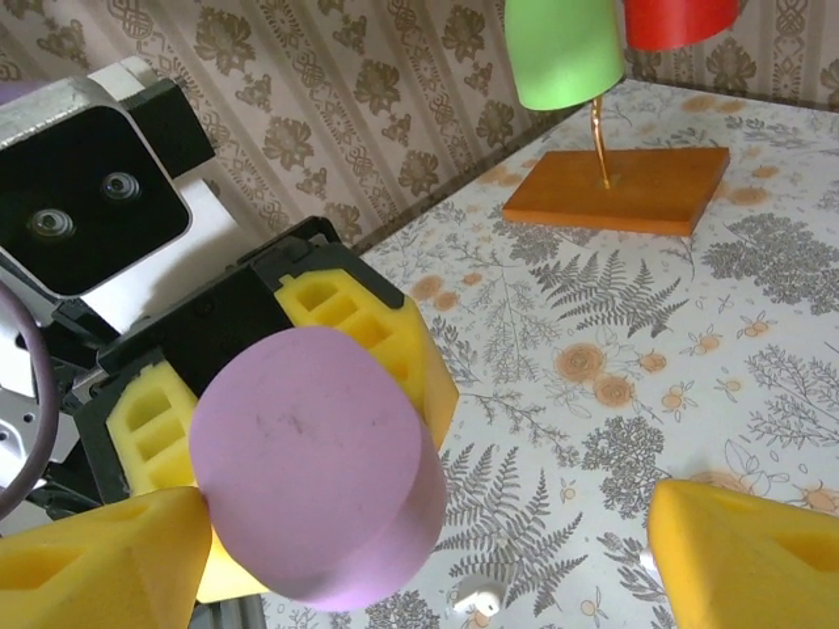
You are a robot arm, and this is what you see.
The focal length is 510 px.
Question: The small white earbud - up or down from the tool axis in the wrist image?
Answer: down

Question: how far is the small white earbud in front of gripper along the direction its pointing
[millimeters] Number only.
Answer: 149

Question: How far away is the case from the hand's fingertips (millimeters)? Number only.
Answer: 22

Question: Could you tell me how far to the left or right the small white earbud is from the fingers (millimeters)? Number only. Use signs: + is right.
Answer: 36

